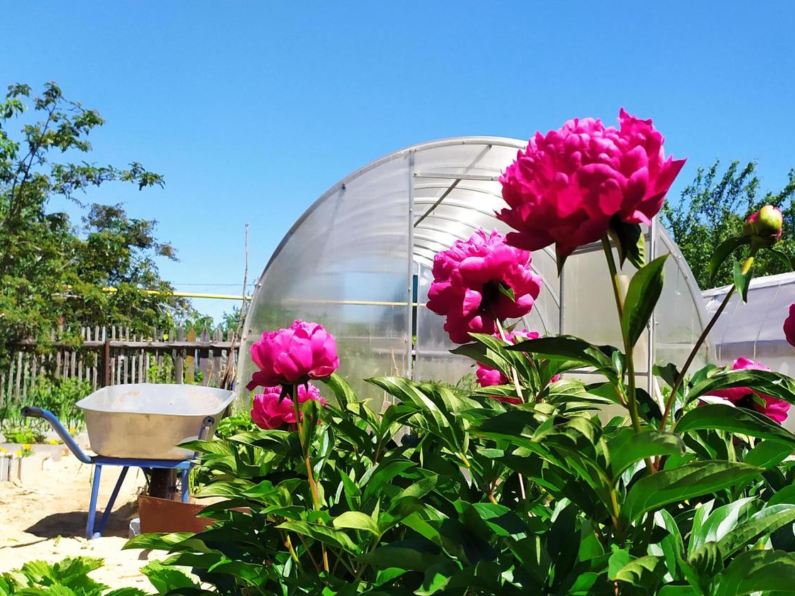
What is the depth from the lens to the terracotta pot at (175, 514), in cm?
315.0
